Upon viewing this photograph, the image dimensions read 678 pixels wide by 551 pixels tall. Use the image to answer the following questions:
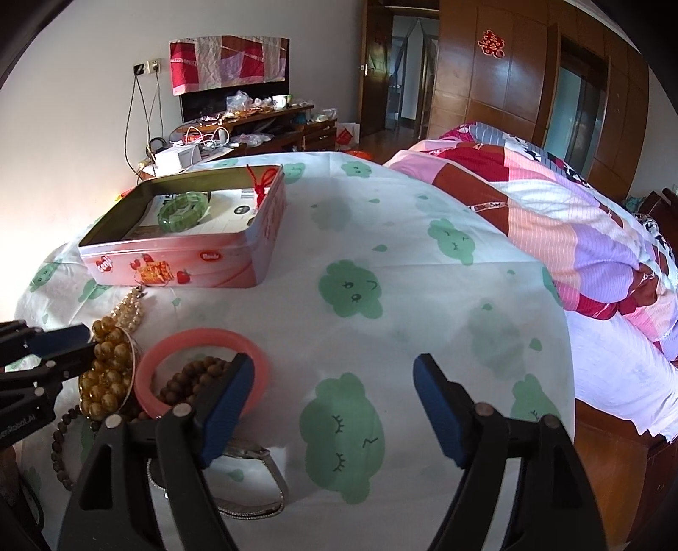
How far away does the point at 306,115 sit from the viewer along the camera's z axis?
1.52 m

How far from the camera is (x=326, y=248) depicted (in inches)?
8.84

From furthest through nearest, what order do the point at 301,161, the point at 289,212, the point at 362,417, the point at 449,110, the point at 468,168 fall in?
the point at 449,110, the point at 468,168, the point at 301,161, the point at 289,212, the point at 362,417

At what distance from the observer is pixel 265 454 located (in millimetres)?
99

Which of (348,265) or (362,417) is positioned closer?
(362,417)

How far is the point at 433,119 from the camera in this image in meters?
2.31

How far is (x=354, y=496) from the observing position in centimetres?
9.3

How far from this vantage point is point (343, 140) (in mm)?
2299

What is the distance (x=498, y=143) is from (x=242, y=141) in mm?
1306

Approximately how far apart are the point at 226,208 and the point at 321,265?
15.1 cm

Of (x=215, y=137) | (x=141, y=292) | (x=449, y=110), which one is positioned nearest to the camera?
(x=141, y=292)

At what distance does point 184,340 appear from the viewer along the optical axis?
144 millimetres

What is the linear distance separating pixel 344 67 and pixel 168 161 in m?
2.25

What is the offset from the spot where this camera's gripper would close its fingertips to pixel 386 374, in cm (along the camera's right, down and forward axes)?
(3.1, 1.3, 1.2)

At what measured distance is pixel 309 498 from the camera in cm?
9.2

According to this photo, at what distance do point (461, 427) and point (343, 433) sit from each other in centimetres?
7.2

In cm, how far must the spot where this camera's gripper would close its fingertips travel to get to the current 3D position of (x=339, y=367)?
1.8

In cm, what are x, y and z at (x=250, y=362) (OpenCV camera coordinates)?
(-3.3, 3.0, 10.0)

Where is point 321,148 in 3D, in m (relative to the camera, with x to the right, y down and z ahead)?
(-0.072, -1.083, 1.808)

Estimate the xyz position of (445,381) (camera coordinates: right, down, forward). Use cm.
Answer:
(4.2, 3.3, 8.3)

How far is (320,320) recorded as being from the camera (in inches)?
6.64

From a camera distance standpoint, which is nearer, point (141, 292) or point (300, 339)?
point (300, 339)

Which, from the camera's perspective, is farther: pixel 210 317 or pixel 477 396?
pixel 210 317

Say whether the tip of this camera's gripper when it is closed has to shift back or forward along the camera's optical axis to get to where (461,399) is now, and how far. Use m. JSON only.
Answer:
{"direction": "back", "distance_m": 0.056}

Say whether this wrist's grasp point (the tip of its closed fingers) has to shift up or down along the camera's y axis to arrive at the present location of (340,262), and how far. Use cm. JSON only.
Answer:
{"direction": "up", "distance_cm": 5.8}

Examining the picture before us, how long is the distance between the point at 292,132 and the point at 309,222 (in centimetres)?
159.1

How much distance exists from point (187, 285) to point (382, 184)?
0.26m
